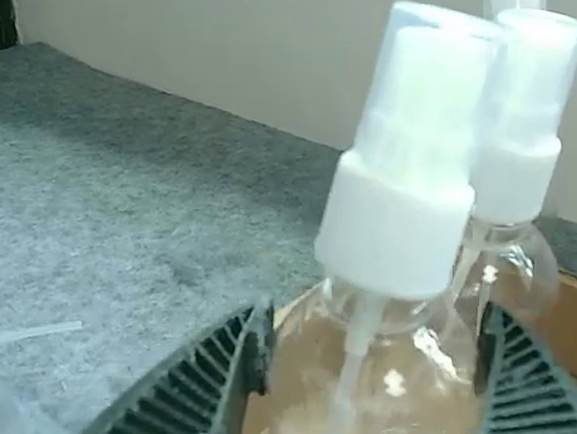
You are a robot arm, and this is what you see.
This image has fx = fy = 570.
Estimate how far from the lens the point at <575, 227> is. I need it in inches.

approx. 12.6 in

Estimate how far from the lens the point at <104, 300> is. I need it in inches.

approx. 10.1 in

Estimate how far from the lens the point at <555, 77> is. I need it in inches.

approx. 4.2 in

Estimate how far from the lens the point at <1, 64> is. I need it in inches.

approx. 21.4 in

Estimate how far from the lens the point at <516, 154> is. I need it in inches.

approx. 4.5 in

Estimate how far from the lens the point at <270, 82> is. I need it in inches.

approx. 16.9 in

